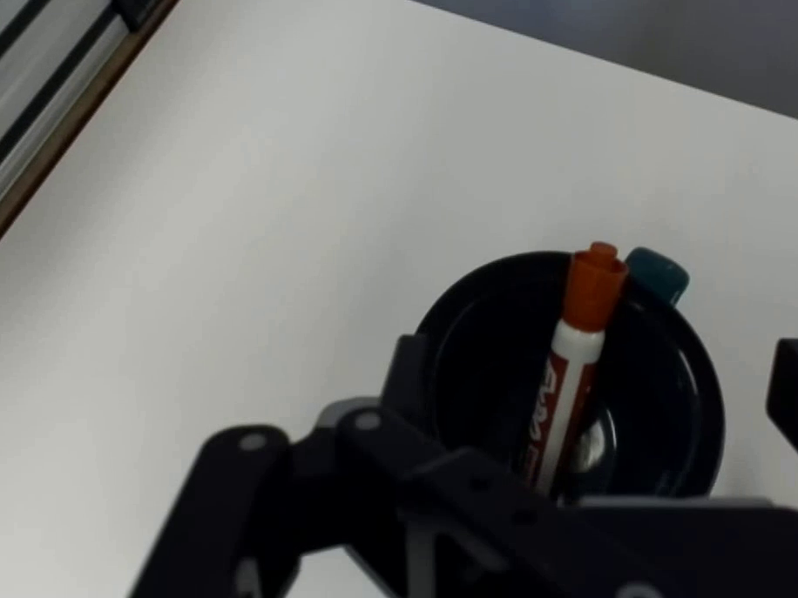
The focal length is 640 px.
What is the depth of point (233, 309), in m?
0.30
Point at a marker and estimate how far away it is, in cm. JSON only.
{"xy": [596, 277], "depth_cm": 19.4}
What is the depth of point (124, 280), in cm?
29.8
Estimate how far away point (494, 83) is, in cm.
36.3
